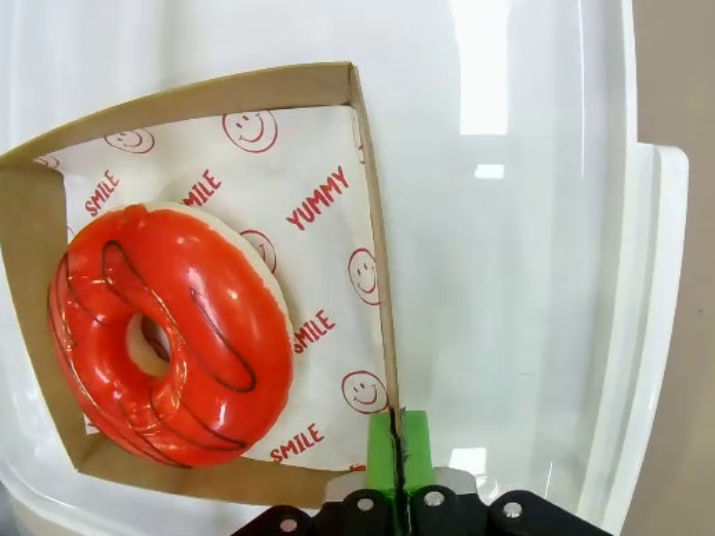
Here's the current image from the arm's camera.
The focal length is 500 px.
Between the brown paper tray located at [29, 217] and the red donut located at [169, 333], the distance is 0.077 meters.
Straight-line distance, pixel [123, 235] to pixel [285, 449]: 0.093 meters.
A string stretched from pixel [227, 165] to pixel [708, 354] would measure 0.180 meters.
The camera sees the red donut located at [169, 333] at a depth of 0.142 meters.
